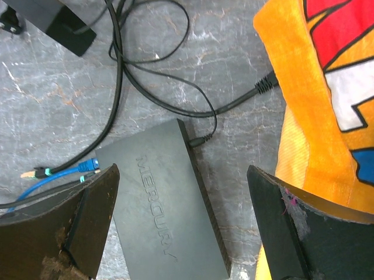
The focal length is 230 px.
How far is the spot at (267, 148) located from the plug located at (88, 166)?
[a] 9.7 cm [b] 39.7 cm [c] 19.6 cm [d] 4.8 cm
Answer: c
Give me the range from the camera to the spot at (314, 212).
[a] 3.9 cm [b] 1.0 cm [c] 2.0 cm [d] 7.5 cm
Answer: d
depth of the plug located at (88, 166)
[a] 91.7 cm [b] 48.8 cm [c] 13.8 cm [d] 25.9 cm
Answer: d
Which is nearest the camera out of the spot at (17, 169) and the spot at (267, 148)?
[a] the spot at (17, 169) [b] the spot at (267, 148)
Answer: b
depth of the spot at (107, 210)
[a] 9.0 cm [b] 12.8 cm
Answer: b
